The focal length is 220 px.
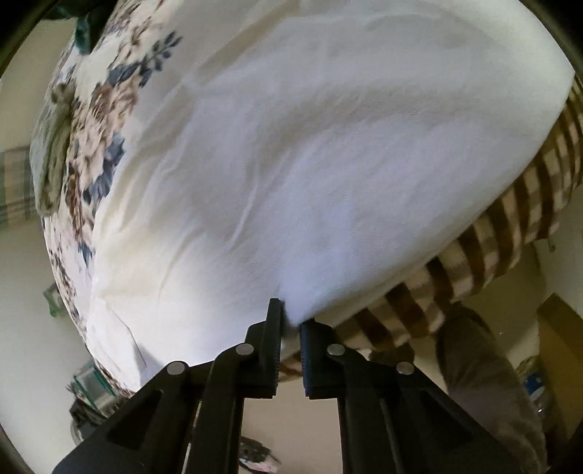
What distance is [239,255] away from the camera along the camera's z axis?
121mm

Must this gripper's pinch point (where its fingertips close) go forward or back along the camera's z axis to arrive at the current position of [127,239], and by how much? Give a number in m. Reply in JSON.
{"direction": "forward", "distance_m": 0.034}

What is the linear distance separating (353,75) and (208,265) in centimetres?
13.2

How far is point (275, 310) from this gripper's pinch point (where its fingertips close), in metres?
0.029

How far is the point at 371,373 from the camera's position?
6.2 cm

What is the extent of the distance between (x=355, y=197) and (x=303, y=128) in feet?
0.129

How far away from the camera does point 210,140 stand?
0.113m

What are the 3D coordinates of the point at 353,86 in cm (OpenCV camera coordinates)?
(2.9, -7.2, 8.0)

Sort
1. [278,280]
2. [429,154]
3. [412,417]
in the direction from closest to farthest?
[412,417]
[429,154]
[278,280]

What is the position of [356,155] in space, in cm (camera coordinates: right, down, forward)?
(2.9, -4.0, 8.8)

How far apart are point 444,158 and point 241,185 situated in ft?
0.326

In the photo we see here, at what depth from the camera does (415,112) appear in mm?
74

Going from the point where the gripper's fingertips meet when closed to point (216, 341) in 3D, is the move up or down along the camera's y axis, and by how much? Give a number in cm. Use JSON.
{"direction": "down", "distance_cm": 3.0}

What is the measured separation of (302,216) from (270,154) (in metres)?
0.034

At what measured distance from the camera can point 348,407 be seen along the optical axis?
0.048 meters

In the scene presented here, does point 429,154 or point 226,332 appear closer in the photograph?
point 429,154

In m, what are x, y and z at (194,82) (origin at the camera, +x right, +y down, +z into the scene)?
(-0.061, -0.106, 0.107)

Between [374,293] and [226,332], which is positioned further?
[226,332]

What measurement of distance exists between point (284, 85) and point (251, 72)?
0.025 meters

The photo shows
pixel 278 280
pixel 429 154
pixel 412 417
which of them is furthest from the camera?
pixel 278 280

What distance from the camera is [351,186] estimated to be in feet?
0.299

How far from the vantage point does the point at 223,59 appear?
98 mm

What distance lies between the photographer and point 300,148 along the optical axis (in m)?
0.096

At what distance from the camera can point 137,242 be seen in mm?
157

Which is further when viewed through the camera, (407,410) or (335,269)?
(335,269)

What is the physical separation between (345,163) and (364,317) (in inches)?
2.81

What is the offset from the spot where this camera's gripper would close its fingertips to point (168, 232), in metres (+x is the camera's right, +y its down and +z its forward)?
(-0.085, -0.046, 0.011)
